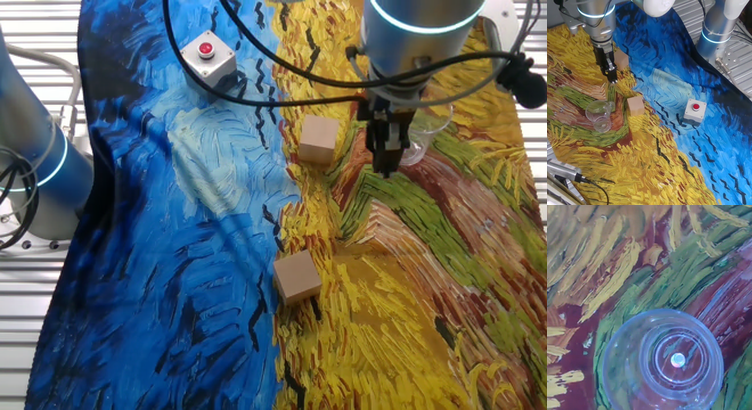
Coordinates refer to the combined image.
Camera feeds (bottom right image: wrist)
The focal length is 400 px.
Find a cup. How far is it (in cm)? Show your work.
Pixel: (663, 366)
Edges: (604, 354), (721, 378)
Size in pixels = √((721 - 604)² + (378 - 354)²) = 119 px
Physical size ≈ 12.5 cm
Distance from the camera = focal length × physical size / size in pixels = 400 × 12.5 / 119 = 42.0 cm
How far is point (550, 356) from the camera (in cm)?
42.4
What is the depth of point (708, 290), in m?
0.423
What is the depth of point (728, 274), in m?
0.427
